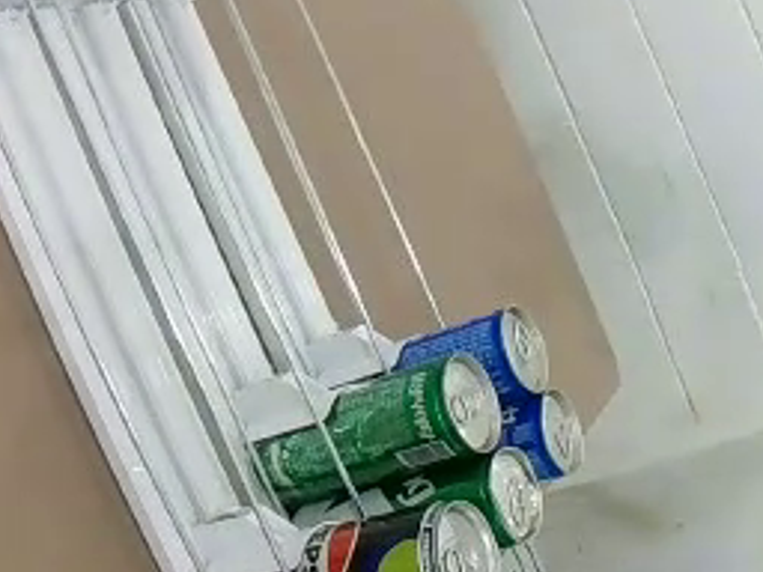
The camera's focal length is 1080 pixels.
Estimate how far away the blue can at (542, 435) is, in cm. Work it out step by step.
Physical span ≈ 4.5 cm
Edge pixels: (531, 401), (556, 477)
Span in pixels = sqrt((556 - 531)^2 + (477 - 401)^2) = 80 px
Depth = focal length * physical span / span in pixels = 1080 * 4.5 / 80 = 60.8 cm
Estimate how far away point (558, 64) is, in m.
2.00
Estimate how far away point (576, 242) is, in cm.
207.4
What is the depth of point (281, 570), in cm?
48.9
